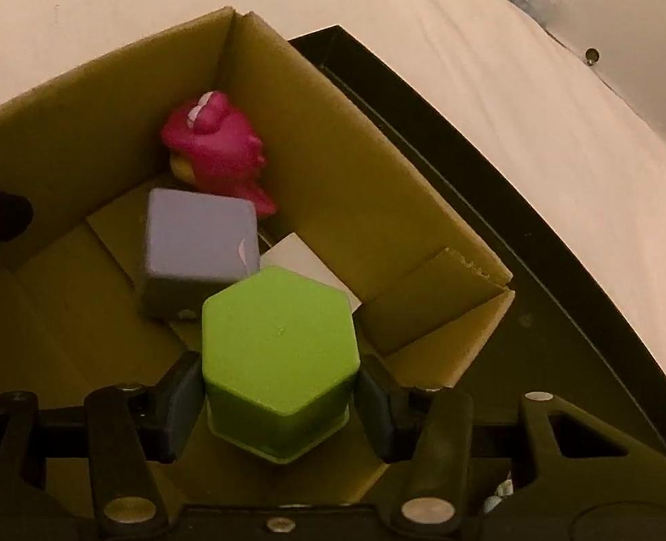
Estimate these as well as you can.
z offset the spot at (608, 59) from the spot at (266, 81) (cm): 102.9
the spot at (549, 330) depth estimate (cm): 31.2
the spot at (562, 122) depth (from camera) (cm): 41.2
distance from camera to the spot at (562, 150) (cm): 39.5
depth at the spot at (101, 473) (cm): 6.2
